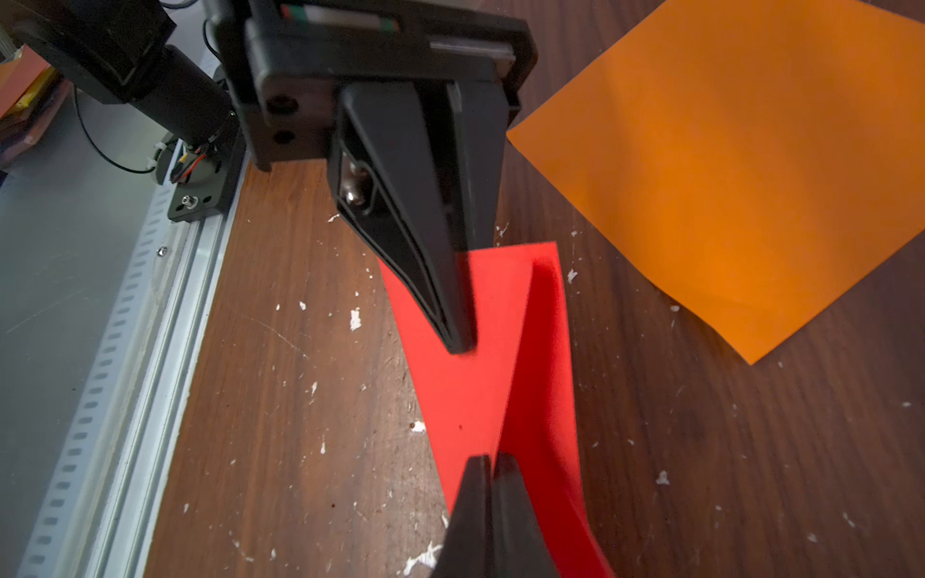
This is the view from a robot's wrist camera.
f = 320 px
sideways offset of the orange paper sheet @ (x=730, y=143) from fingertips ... right 140 millimeters
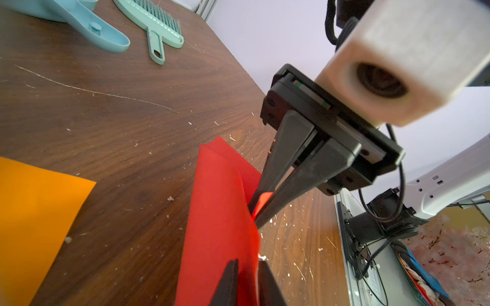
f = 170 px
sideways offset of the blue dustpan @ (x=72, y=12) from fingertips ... left 165 millimeters
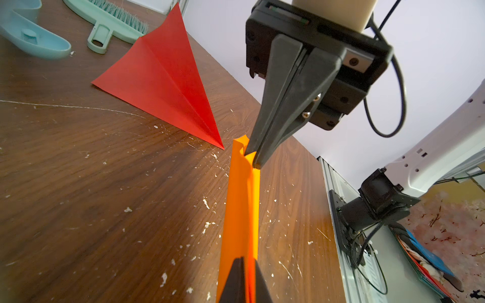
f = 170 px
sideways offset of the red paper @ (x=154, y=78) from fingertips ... left 151 millimeters
